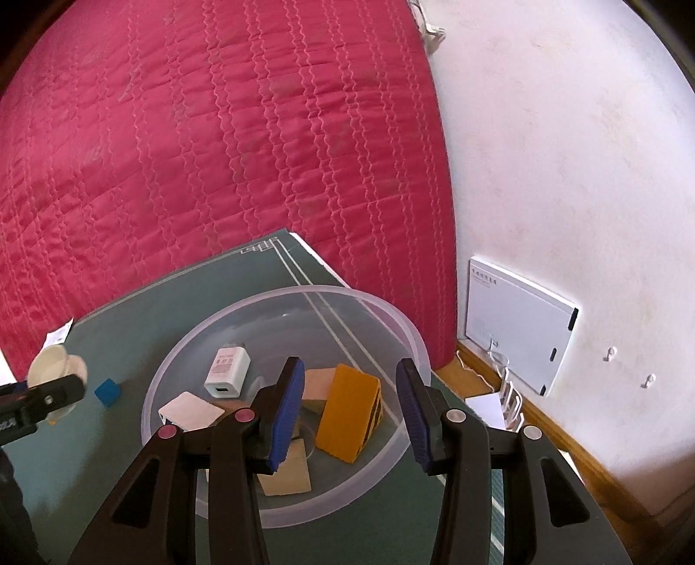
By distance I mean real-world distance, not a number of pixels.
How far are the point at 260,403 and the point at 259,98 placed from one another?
62.1 cm

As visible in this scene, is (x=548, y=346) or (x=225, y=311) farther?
(x=548, y=346)

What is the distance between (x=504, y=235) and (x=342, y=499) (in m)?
0.747

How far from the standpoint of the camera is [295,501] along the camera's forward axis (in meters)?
0.122

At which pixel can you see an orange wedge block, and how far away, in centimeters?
(347, 412), 14.7 centimeters

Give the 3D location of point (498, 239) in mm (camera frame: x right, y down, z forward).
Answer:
(427, -157, 669)

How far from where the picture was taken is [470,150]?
620 millimetres

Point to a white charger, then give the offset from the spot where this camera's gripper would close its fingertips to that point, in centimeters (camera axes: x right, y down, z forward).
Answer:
(228, 371), offset (-10.0, 2.7, 7.0)

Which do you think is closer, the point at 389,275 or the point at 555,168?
the point at 555,168

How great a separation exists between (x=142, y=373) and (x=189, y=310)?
0.131m

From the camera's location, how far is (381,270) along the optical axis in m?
0.731

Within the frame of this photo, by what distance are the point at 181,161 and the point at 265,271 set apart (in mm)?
338

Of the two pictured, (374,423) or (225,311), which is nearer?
(374,423)

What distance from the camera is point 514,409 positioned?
723 mm

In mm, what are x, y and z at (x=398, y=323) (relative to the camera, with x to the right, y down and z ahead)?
(39, 22, 202)

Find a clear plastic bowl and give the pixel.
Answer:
(382, 310)

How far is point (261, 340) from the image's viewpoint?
255 millimetres

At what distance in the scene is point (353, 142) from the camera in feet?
1.884

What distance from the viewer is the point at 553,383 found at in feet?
1.911

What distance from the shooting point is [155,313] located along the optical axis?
36.5cm

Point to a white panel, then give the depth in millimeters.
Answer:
(516, 321), 678 millimeters
